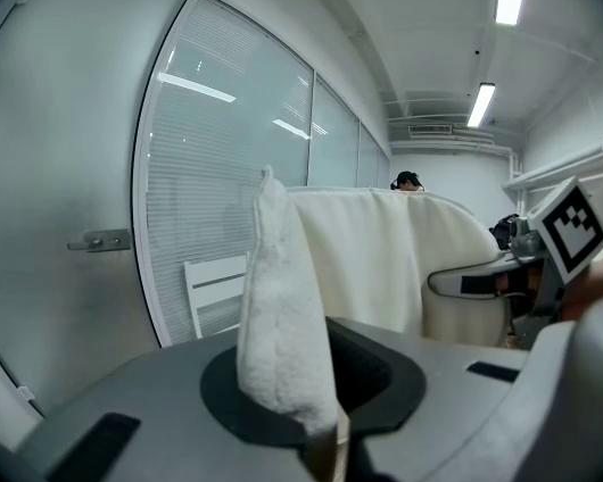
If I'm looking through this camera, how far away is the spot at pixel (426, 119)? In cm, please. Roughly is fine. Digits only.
255
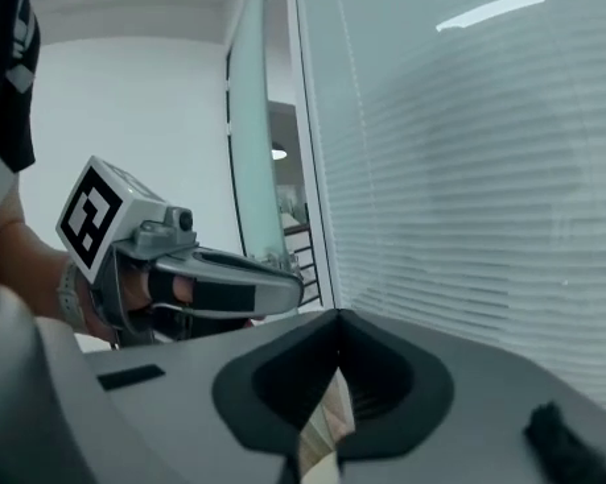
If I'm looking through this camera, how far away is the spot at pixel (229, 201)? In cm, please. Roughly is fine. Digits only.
142
